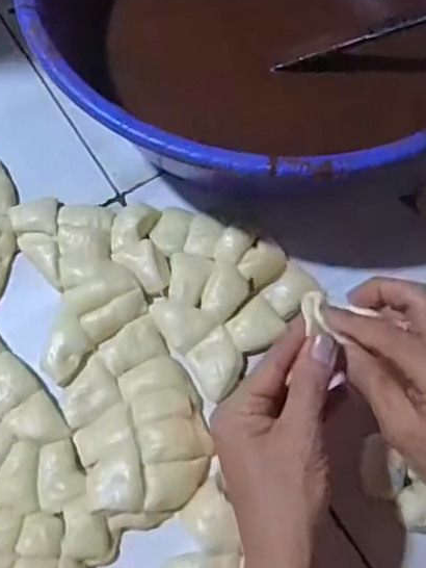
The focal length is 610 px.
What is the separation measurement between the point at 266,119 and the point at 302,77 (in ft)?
0.168

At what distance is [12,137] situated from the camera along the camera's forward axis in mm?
644

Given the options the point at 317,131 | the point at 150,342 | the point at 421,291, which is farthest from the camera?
the point at 317,131

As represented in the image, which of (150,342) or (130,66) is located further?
(130,66)

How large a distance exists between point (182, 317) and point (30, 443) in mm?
143

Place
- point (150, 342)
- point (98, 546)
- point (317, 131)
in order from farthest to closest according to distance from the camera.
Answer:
1. point (317, 131)
2. point (150, 342)
3. point (98, 546)

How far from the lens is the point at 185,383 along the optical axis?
1.593ft

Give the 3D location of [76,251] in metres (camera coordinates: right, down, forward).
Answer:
(-0.117, -0.029, 0.522)

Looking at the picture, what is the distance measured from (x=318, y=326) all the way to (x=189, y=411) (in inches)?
5.47

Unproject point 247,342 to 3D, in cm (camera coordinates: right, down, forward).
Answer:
(2.7, 4.4, 49.0)

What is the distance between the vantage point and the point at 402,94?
519 mm

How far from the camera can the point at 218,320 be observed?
1.639ft

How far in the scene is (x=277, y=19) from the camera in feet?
1.762

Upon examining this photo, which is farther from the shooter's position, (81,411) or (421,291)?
(81,411)

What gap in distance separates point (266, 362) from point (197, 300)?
14.0 cm

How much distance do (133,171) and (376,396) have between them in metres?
0.312

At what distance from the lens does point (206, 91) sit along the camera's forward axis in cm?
56.6

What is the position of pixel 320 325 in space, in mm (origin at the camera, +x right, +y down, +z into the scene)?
(66, 24, 380)

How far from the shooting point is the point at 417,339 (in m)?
0.352

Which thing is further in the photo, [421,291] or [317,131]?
[317,131]

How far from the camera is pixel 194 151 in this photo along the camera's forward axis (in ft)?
1.325

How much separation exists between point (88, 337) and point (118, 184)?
5.90 inches

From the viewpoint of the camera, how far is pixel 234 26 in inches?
21.56
